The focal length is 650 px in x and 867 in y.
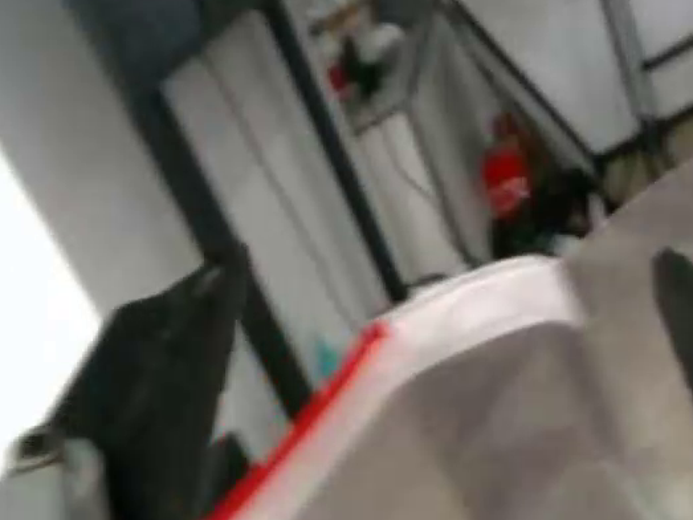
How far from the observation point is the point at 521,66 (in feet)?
9.14

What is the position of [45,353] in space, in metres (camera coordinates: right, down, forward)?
(-0.375, 0.088, 0.835)

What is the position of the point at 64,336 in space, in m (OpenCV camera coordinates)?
(-0.346, 0.071, 0.822)

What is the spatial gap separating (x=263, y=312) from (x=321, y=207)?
451 millimetres

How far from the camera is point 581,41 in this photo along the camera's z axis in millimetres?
2719

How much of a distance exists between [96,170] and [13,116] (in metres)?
0.11

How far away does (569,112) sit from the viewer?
9.269 feet

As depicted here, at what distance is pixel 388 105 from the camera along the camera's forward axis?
6.322ft

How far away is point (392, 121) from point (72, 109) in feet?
3.88

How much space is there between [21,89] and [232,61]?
0.47 meters

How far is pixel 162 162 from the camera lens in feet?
2.77

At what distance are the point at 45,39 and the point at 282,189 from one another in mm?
505

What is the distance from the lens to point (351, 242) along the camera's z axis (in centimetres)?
145.7

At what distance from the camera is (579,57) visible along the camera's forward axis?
274.0 centimetres

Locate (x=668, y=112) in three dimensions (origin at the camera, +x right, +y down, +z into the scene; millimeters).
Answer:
(1405, -485, 2734)

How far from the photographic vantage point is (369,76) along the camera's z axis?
7.198 ft

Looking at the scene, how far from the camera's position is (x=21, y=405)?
2.859 ft
